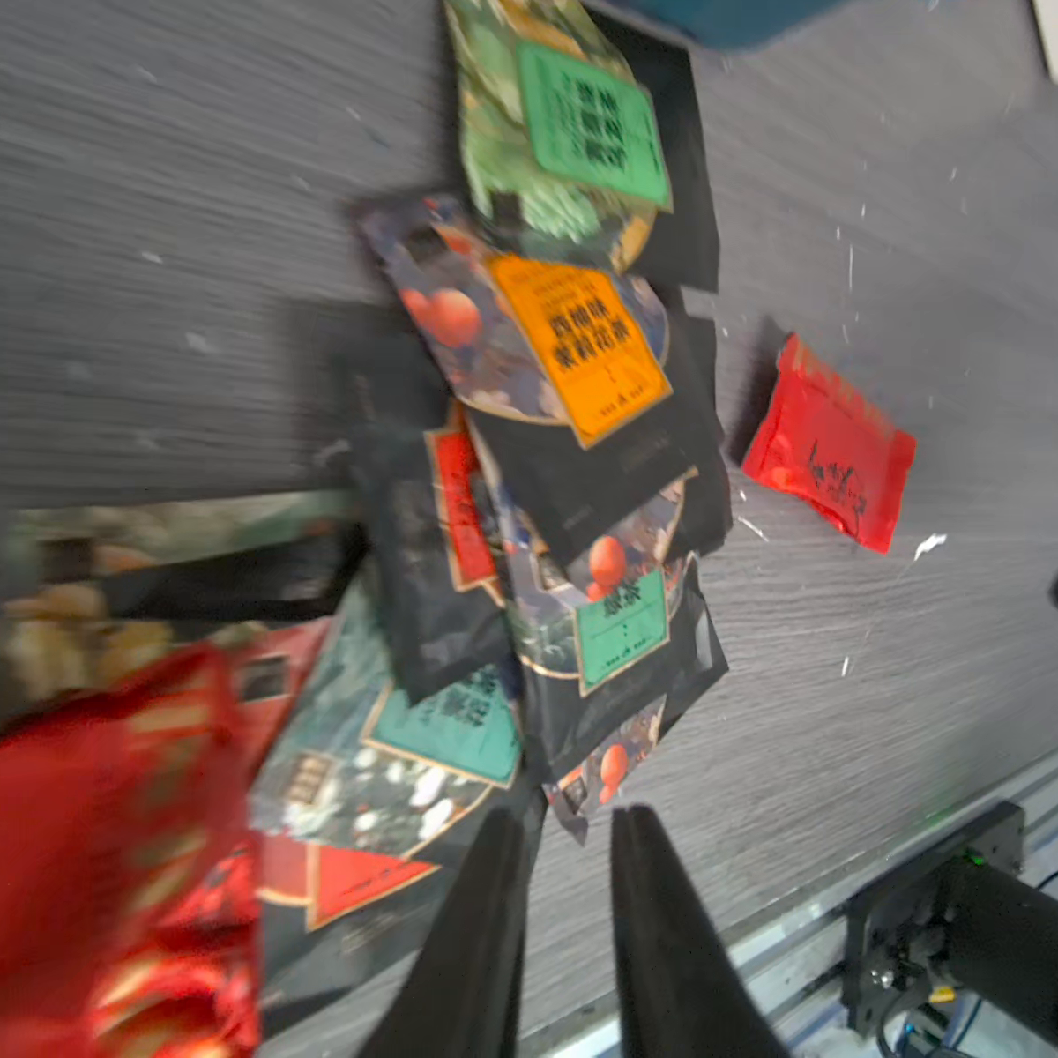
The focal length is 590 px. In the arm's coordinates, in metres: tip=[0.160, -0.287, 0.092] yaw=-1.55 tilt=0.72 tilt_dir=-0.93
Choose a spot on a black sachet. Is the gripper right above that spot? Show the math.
Black sachet: pixel (576, 796)
Going straight down, the gripper lands at: (412, 720)
Offset right in the picture ≈ 0.051 m
Offset up in the picture ≈ -0.035 m
Picture right, in the arm's axes = (cos(yaw), sin(yaw)) = (cos(-1.55), sin(-1.55)) = (0.021, -1.000)
Picture up, in the arm's axes = (-sin(yaw), cos(yaw)) = (1.000, 0.021)
Move = offset right · picture right + offset up · picture up = 0.051 · (0.021, -1.000) + (-0.035) · (1.000, 0.021) = (-0.034, -0.052) m
New position = tip + move = (0.160, -0.287) + (-0.034, -0.052) = (0.126, -0.339) m
Distance to move = √((-0.034)² + (-0.052)²) = 0.062 m
Lined up (within 0.02 m)? 0.062 ≥ 0.02, so no
